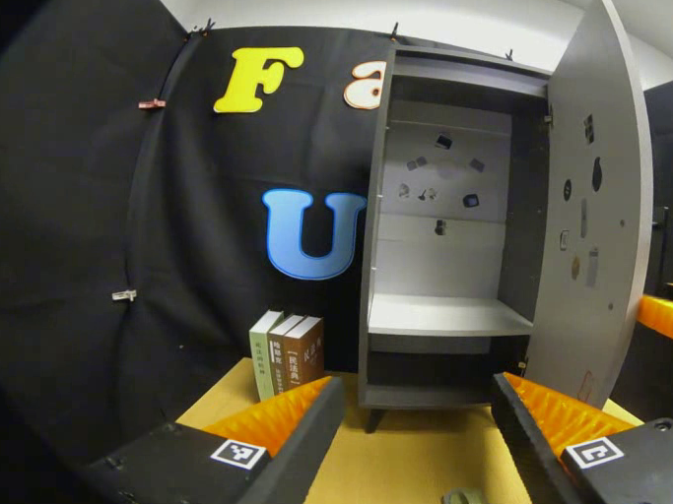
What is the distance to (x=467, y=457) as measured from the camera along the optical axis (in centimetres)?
49.6

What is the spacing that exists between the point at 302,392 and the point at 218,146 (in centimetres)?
106.1

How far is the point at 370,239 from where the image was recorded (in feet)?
1.850

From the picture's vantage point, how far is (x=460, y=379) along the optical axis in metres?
0.647

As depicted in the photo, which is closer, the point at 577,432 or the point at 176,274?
the point at 577,432

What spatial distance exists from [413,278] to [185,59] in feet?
4.184

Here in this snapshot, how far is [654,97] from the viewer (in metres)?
0.566

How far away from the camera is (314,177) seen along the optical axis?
1.024 m

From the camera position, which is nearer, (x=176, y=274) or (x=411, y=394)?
(x=411, y=394)

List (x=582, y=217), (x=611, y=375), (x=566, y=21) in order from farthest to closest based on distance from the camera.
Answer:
(x=566, y=21) → (x=582, y=217) → (x=611, y=375)

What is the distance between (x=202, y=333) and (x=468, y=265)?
3.096 ft

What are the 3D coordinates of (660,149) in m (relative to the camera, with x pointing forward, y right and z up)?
(0.612, 1.130, 0.416)

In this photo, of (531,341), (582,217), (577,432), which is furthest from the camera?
(531,341)

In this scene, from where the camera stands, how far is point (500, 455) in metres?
0.478

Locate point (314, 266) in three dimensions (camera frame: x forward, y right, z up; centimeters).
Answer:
(105.2, -7.4, -5.4)

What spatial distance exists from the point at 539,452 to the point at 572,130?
0.555m

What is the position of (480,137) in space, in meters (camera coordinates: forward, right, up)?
(0.775, 0.398, 0.375)

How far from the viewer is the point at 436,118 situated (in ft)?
2.605

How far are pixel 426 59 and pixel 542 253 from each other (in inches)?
21.39

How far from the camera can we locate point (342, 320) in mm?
1066

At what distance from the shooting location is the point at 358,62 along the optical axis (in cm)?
98.2

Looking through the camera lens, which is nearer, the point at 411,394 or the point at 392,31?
the point at 411,394

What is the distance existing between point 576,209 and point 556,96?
0.942ft
